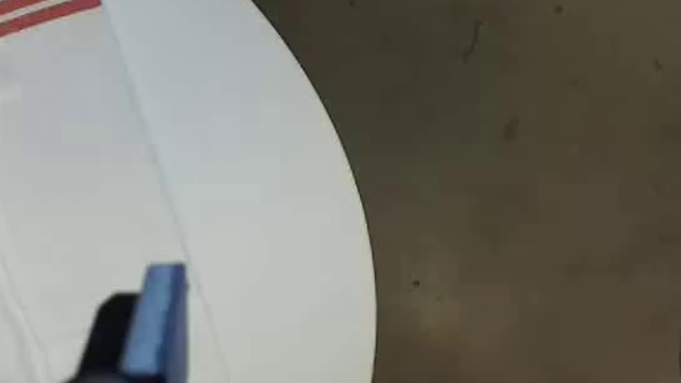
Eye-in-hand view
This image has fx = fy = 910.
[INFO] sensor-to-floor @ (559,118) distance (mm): 1616
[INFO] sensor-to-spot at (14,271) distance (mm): 671
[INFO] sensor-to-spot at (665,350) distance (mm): 1851
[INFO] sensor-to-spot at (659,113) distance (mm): 1667
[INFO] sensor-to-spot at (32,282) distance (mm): 679
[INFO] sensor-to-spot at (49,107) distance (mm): 640
